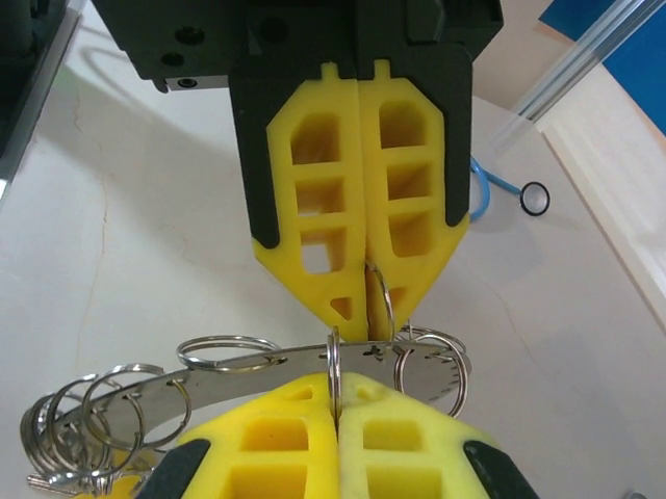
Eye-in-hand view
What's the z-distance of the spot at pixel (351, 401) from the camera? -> 7.7 cm
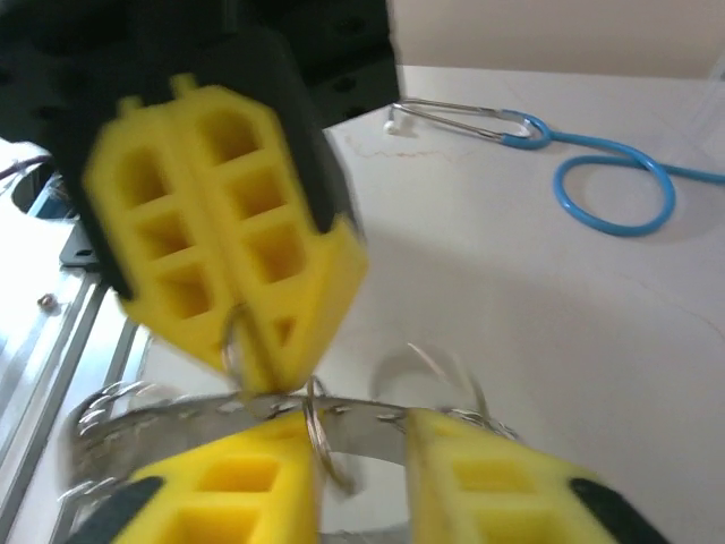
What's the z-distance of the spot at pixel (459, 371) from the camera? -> 29.5 cm
